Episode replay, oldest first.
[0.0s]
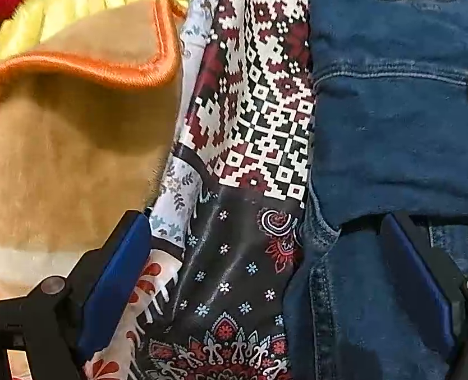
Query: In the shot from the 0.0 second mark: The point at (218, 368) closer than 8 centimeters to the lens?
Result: No
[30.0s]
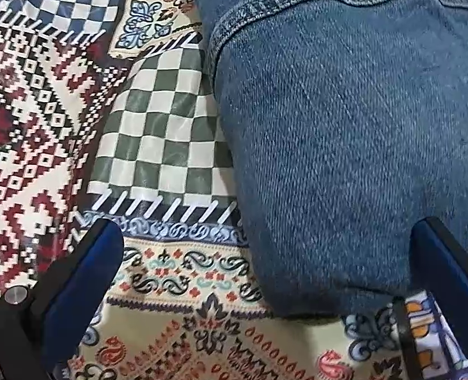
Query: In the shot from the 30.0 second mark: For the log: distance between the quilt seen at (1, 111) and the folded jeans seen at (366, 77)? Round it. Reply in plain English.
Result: That's roughly 24 centimeters.
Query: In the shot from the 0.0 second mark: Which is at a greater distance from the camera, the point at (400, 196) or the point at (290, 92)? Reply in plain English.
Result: The point at (290, 92) is further away.
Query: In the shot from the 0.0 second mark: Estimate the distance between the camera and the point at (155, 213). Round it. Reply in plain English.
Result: The depth is 17 centimeters.
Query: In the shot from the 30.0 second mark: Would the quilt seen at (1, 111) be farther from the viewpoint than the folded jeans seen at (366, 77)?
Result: Yes
